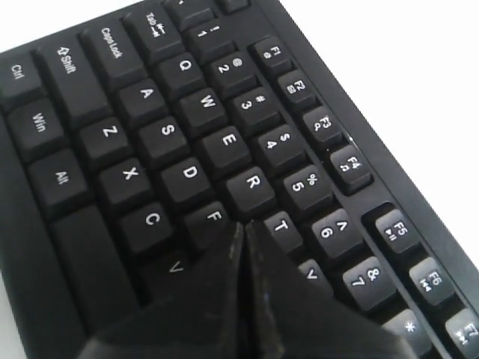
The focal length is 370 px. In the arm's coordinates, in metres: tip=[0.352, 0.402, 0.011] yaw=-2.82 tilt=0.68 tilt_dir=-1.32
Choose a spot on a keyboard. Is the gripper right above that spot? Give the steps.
Keyboard: pixel (159, 123)
Going straight down, the gripper lands at: (242, 268)
Gap right in the image ≈ -0.033 m
Gap up in the image ≈ 0.053 m
Image right, in the arm's axes = (cos(yaw), sin(yaw)) = (cos(-2.82), sin(-2.82)) = (-0.949, -0.316)
Image up, in the arm's axes = (-sin(yaw), cos(yaw)) = (0.316, -0.949)
Move = gap right * image right + gap up * image up = -0.033 * (-0.949, -0.316) + 0.053 * (0.316, -0.949) = (0.048, -0.040) m
New position = tip + move = (0.352, 0.402) + (0.048, -0.040) = (0.400, 0.362) m
Length of the move = sqrt(0.048^2 + (-0.040)^2) = 0.062 m
Lined up (within 0.02 m)? 0.062 >= 0.02, so no
